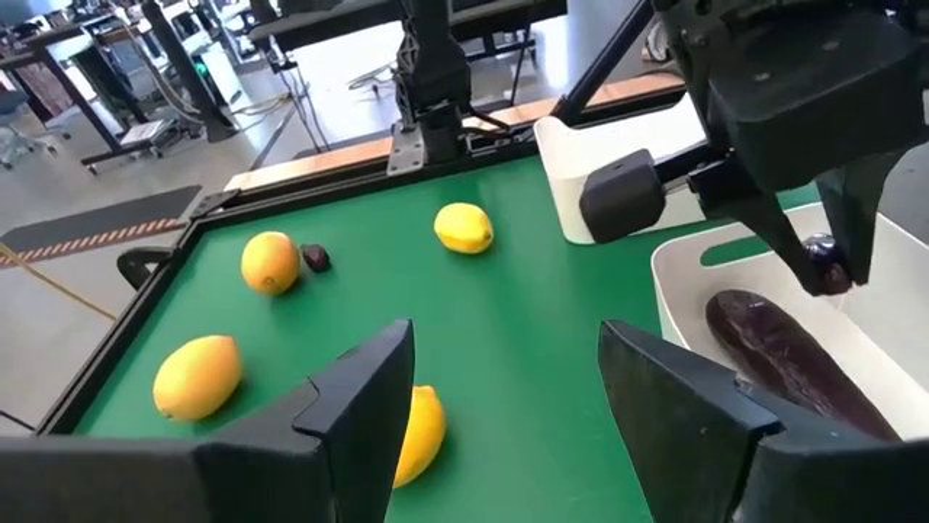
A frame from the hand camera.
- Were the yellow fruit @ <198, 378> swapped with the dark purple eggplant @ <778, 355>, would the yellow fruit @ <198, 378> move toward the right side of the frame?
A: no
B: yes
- B
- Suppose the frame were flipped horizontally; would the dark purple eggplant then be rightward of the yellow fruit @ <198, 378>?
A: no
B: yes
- A
